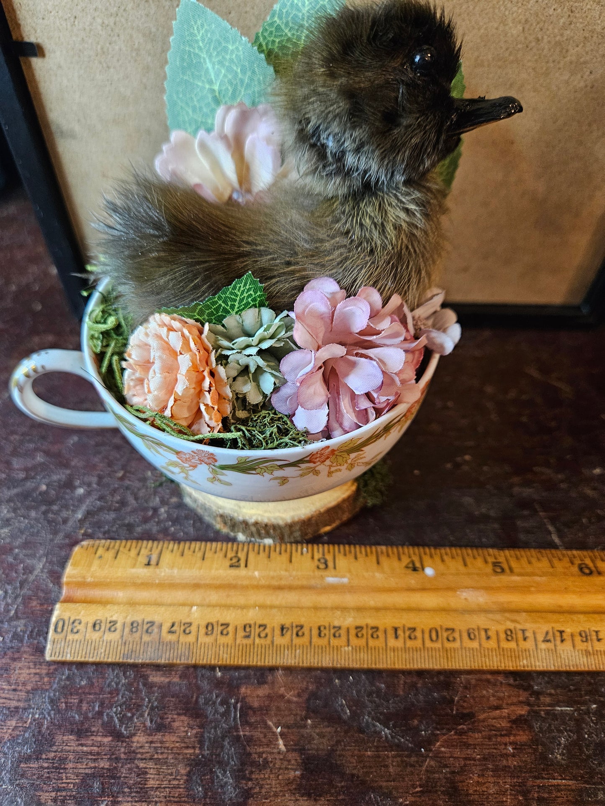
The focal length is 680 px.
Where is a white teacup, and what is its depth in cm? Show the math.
Location: (217, 459)
Endpoints: (11, 391), (365, 468)
Span in the image = √((365 - 11)² + (468 - 391)²) = 362 px
Physical span ≈ 11.0 cm
Depth = focal length · physical span / span in the image = 680 · 11.0 / 362 = 20.7 cm
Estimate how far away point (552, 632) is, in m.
0.235
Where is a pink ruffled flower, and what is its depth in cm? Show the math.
Location: (347, 359)
Endpoints: (310, 432), (379, 295)
Span in the image = √((379 - 310)² + (432 - 295)²) = 153 px
Physical span ≈ 4.3 cm
Depth = focal length · physical span / span in the image = 680 · 4.3 / 153 = 19.1 cm
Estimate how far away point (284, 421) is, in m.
0.203
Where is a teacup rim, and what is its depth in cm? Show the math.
Location: (211, 446)
Endpoints: (88, 369), (402, 413)
Span in the image = √((402 - 88)² + (413 - 369)²) = 317 px
Physical span ≈ 9.4 cm
Depth = focal length · physical span / span in the image = 680 · 9.4 / 317 = 20.2 cm
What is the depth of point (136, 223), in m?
0.204
